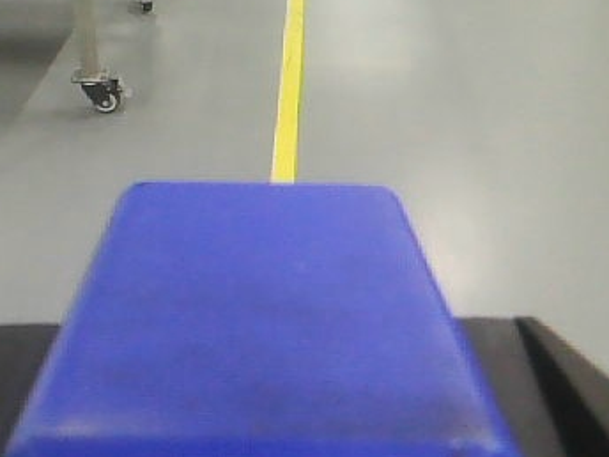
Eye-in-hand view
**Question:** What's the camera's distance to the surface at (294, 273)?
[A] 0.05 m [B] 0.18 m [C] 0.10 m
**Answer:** [C]

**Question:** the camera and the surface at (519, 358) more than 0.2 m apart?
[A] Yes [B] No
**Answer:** [B]

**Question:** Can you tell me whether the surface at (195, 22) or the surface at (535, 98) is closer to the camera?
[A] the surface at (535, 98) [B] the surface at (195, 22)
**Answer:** [A]

